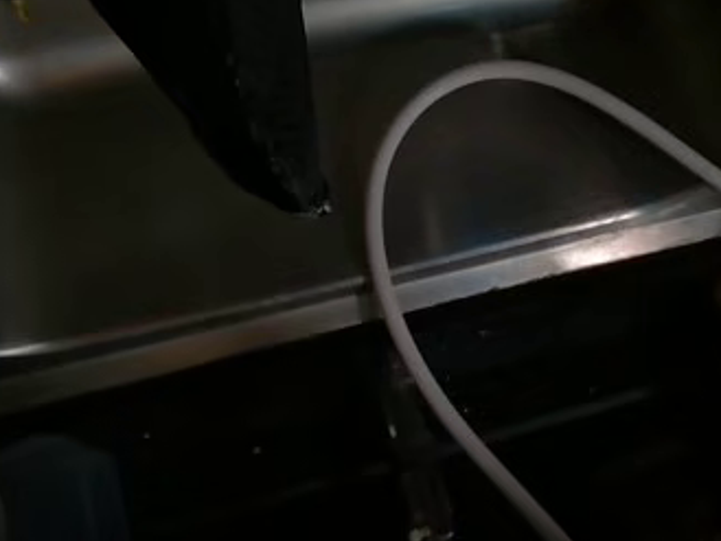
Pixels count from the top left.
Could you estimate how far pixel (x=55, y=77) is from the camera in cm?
55.5
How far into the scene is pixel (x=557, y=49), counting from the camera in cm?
57.0
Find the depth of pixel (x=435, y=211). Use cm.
54.5
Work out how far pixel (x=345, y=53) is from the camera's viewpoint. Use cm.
58.0
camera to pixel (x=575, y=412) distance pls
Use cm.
60.9
